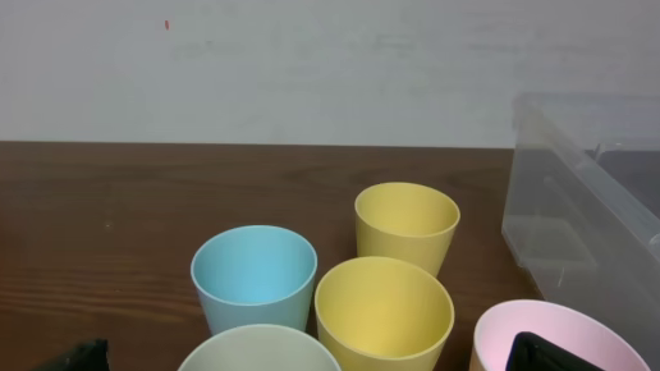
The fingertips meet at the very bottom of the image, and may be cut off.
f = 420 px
the container seen at (x=606, y=216) sideways distance from gripper:
right by 0.168 m
the container seen at (x=606, y=216) forward offset from the jaw tips along the gripper's axis:
0.130 m
the pink cup seen at (x=569, y=329) lateral side vs the fingertips:
right
